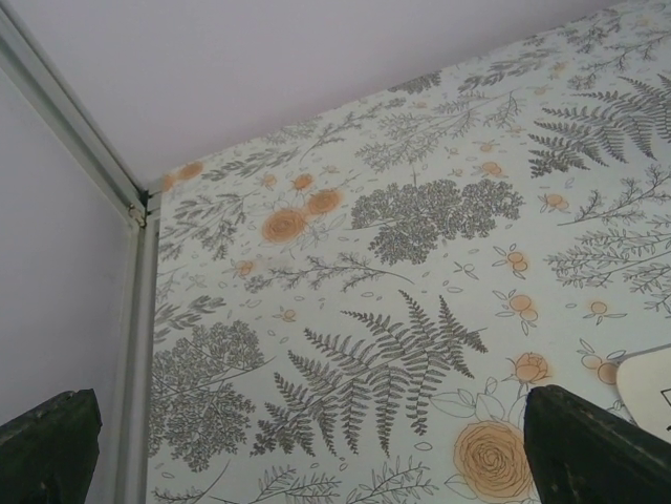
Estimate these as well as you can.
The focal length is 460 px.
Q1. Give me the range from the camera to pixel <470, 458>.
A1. Looking through the camera, pixel <470, 458> is about 9.6 inches away.

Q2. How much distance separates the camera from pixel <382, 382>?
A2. The distance from the camera to pixel <382, 382> is 11.2 inches.

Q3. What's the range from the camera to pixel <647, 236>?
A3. The camera is separated from pixel <647, 236> by 12.1 inches.

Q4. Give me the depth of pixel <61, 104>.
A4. Pixel <61, 104> has a depth from the camera of 16.4 inches.

